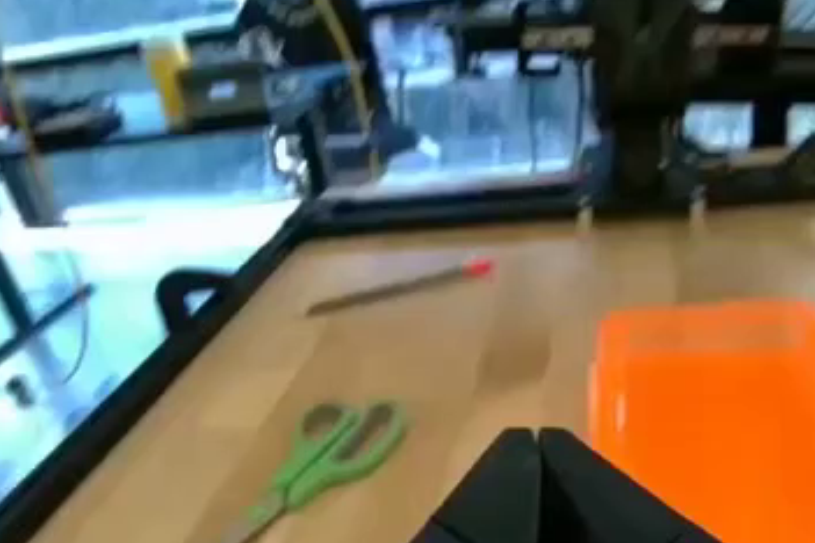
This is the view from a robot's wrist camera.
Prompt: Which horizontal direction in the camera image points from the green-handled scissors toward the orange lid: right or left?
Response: right

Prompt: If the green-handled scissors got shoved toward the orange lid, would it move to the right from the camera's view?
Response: yes

